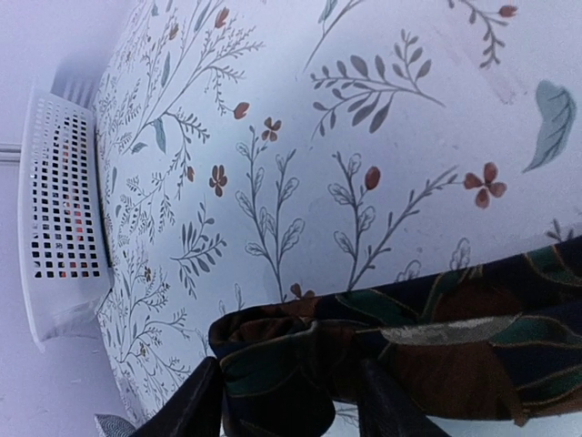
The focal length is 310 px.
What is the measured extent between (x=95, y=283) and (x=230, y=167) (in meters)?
0.244

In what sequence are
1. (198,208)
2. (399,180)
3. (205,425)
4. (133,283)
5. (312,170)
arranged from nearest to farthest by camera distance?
(205,425) < (399,180) < (312,170) < (198,208) < (133,283)

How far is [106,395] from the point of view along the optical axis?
39.6 cm

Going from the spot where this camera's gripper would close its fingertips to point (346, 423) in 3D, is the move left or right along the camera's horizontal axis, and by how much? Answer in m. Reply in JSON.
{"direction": "right", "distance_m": 0.024}

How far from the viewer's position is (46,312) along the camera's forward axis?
0.761 feet

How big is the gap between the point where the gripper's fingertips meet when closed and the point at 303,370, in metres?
0.005

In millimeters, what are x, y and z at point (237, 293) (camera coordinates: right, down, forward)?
(-26, 41, 155)

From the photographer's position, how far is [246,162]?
149 millimetres

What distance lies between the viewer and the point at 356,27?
10.5 centimetres

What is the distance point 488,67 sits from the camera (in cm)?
7.4

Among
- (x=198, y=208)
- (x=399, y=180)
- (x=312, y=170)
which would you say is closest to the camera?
(x=399, y=180)

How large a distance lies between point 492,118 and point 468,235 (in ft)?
0.117

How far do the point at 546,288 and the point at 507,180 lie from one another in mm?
32

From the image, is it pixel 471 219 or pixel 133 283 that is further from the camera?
pixel 133 283

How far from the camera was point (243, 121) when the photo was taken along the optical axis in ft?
0.493

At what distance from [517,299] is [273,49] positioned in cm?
14.2

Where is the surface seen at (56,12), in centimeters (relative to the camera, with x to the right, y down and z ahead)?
(-31.5, -27.4, 27.7)

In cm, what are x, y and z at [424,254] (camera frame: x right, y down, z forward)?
(4.3, 1.3, 9.1)

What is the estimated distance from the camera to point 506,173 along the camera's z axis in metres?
0.073

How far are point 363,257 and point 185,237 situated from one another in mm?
124

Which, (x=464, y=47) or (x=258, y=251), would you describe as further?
(x=258, y=251)

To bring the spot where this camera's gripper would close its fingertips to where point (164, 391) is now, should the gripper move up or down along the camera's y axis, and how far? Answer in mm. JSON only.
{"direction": "down", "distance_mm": 109}

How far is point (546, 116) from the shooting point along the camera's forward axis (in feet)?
0.208

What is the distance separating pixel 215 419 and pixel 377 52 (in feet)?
0.449

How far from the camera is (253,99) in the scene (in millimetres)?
145

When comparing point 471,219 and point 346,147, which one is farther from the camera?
point 346,147

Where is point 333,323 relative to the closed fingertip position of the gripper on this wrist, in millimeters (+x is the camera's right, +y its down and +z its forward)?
(16, -12, 13)
